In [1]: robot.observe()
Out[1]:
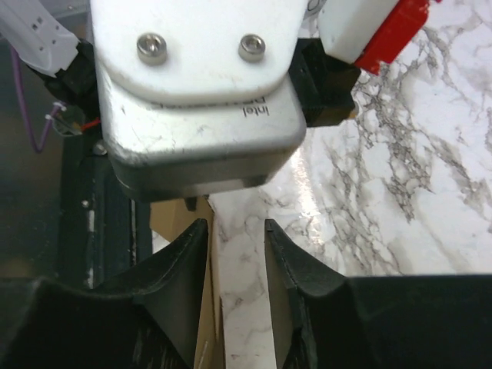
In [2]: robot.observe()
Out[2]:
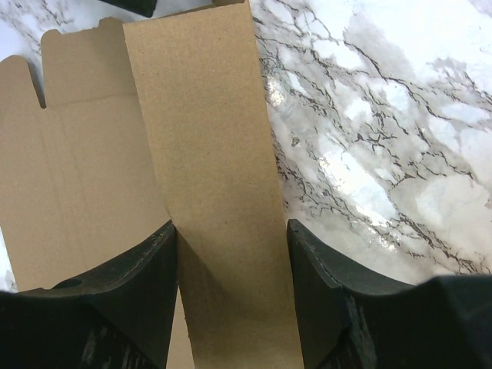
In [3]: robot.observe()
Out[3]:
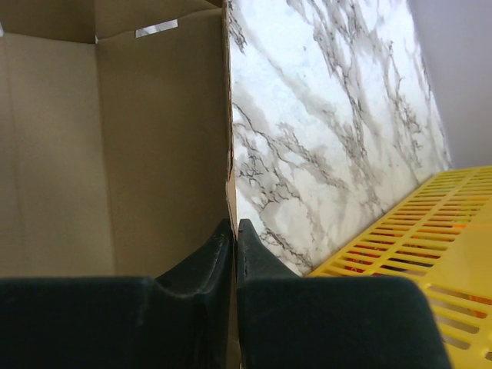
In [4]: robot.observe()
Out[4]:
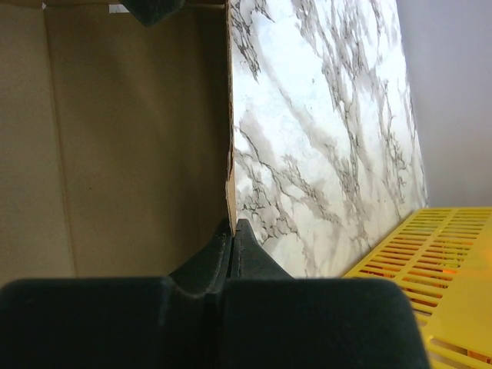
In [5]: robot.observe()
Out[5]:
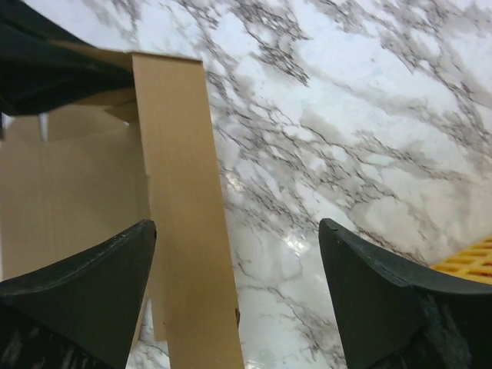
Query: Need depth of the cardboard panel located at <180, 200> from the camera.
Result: 194 mm
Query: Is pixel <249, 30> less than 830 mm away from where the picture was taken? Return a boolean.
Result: true
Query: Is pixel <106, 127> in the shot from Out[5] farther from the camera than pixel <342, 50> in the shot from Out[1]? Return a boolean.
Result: true
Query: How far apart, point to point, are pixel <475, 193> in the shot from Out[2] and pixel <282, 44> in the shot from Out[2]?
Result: 163 mm
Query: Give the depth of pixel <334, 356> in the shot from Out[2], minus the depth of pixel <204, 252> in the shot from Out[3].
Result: -27 mm
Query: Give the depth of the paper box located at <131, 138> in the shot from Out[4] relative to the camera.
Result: 168 mm
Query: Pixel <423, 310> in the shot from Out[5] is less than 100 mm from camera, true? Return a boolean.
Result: true
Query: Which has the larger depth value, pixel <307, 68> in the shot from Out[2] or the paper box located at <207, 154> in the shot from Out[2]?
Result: pixel <307, 68> in the shot from Out[2]
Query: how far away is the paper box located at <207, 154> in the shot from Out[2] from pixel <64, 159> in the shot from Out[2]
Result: 155 mm
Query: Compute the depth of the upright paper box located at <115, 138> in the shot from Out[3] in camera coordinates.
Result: 187 mm
